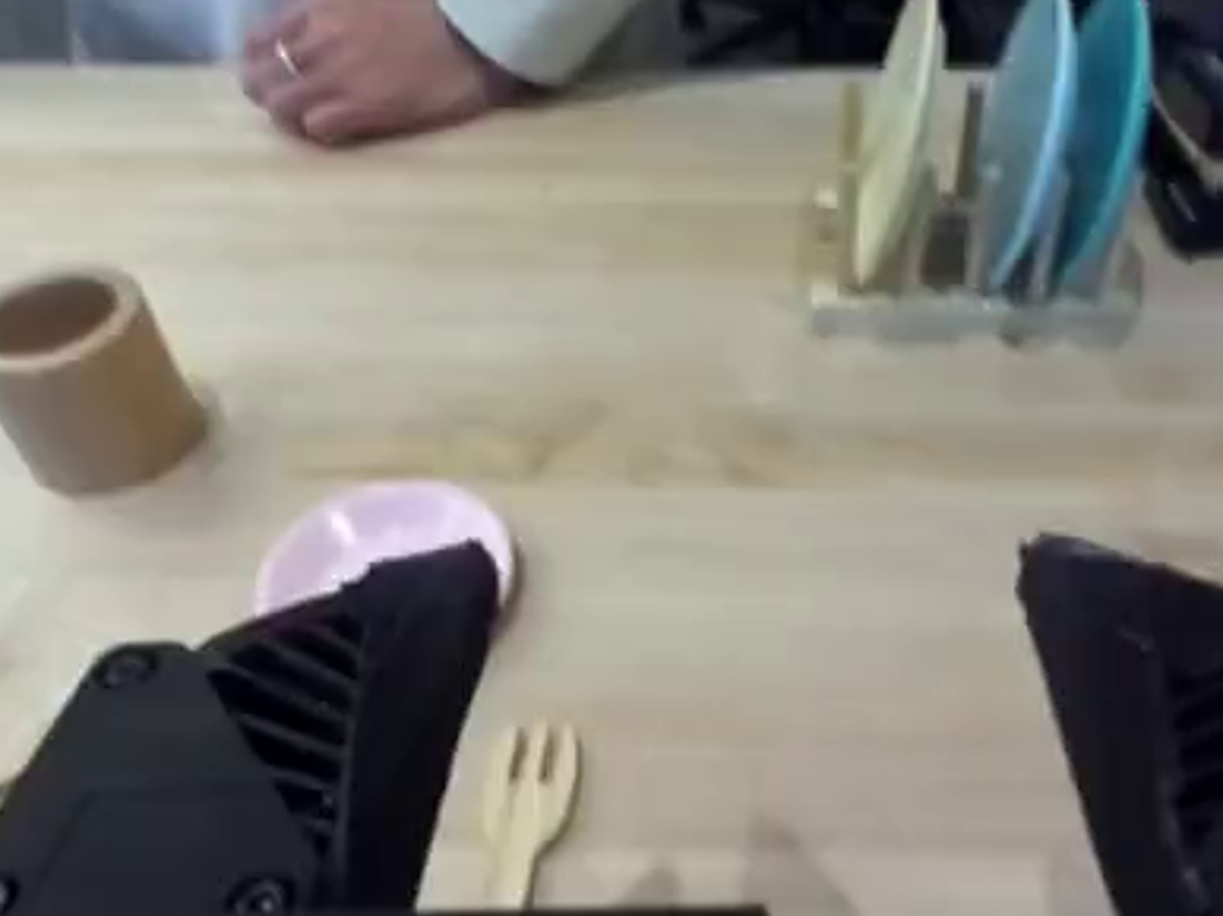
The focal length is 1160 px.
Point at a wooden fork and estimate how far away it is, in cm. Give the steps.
Pixel: (535, 756)
Edge pixels: (485, 812), (567, 822)
Size in the image = sqrt((567 - 485)^2 + (822 - 812)^2) = 83 px
Real size: about 2.3 cm
Distance from the camera = focal length * real size / size in the image = 1160 * 2.3 / 83 = 32.1 cm
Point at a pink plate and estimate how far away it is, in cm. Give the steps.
Pixel: (374, 525)
Edge pixels: (270, 551), (510, 538)
Size in the image = sqrt((510 - 270)^2 + (551 - 538)^2) = 240 px
Real size: about 7.7 cm
Distance from the camera = focal length * real size / size in the image = 1160 * 7.7 / 240 = 37.2 cm
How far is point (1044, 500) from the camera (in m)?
0.399
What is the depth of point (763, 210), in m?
0.528
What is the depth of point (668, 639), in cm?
36.0
